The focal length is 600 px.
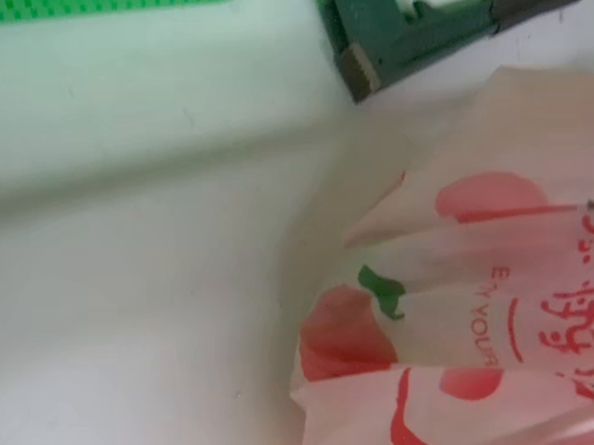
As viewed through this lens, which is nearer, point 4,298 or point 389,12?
point 4,298

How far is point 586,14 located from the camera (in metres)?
0.469

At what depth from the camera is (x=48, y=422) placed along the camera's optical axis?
0.804 feet

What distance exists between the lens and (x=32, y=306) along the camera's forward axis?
0.839 ft

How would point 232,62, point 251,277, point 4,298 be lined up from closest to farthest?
point 4,298, point 251,277, point 232,62

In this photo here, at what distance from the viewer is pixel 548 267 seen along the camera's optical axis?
18.6cm

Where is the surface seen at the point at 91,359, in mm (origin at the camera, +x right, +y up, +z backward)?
(-93, -58, -260)

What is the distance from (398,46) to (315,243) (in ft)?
0.390

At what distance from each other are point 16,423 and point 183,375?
7.5cm

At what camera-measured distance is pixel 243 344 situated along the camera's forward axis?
29.2 cm

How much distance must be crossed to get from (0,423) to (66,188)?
0.102m

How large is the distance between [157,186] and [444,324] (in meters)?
0.155

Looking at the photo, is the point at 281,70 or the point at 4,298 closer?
the point at 4,298

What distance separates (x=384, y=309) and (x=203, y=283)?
0.322 ft

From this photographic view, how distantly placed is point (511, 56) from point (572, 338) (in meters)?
0.288

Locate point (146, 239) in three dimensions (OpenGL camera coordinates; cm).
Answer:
(-7.3, -0.9, -28.5)

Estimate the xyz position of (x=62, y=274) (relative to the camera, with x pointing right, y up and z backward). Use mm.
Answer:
(-107, -23, -265)

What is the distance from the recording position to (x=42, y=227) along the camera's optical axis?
0.267 meters

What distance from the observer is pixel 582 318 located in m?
0.174

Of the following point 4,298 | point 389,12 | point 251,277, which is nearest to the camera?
point 4,298

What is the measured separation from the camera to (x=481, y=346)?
0.647 feet

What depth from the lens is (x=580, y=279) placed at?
178 mm
